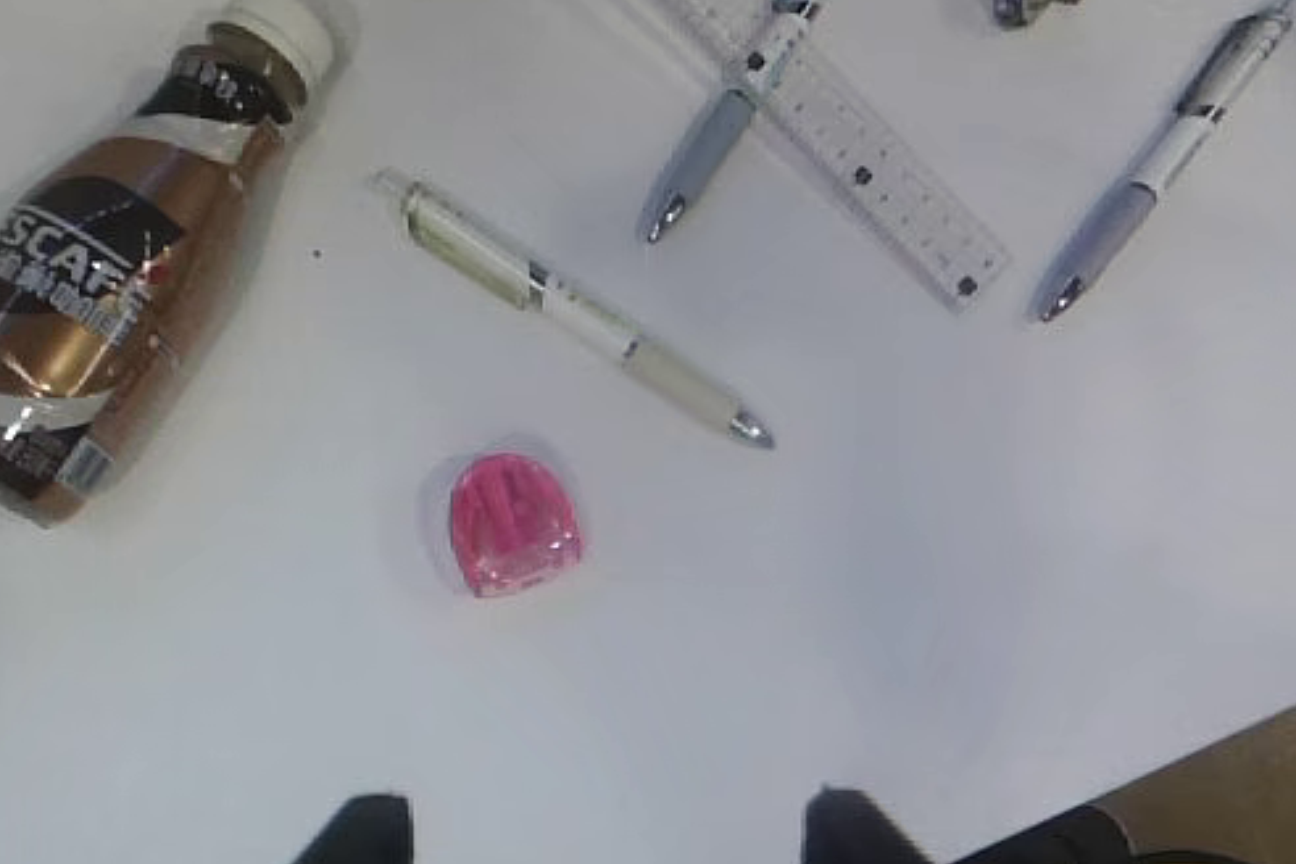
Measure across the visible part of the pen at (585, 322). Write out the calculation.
Real size ~ 15.0 cm
Opposite edges: (375, 182), (772, 446)
Size in pixels = sqrt((772 - 375)**2 + (446 - 182)**2) = 477 px
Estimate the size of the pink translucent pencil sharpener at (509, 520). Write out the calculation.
Real size ~ 4.1 cm
Opposite edges: (486, 456), (534, 585)
Size in pixels = sqrt((534 - 486)**2 + (585 - 456)**2) = 138 px
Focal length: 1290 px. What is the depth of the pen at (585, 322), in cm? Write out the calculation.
Distance = focal length * real size / size in pixels = 1290 * 15.0 / 477 = 40.6 cm
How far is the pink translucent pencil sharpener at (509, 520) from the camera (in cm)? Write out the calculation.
Distance = focal length * real size / size in pixels = 1290 * 4.1 / 138 = 38.3 cm
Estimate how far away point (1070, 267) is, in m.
0.427
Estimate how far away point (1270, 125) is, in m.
0.446
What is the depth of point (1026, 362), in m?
0.427
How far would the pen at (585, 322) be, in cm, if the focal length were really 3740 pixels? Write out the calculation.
Distance = focal length * real size / size in pixels = 3740 * 15.0 / 477 = 117.6 cm
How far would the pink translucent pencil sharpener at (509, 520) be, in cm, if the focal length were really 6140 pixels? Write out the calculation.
Distance = focal length * real size / size in pixels = 6140 * 4.1 / 138 = 182.4 cm
